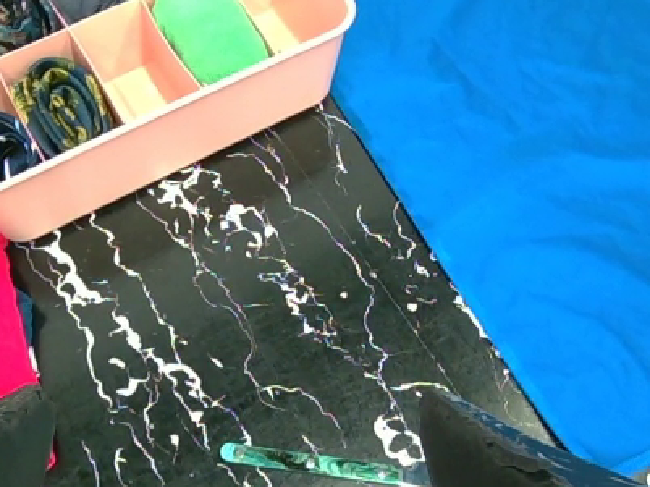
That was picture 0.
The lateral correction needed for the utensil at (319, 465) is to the right.
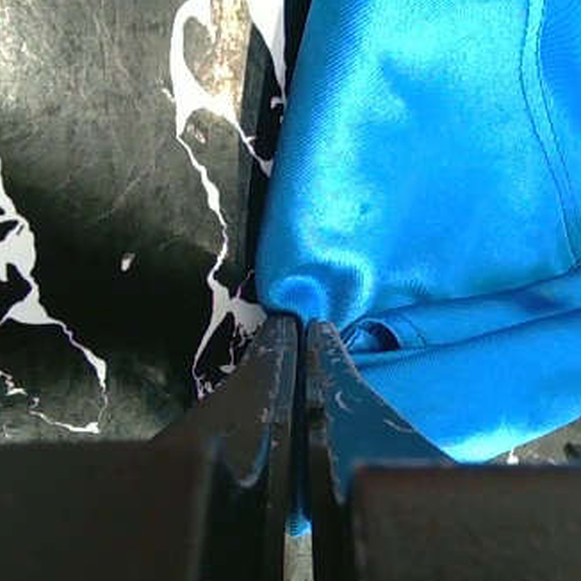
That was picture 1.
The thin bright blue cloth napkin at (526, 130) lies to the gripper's right.
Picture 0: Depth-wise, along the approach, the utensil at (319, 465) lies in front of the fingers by 0.11 m.
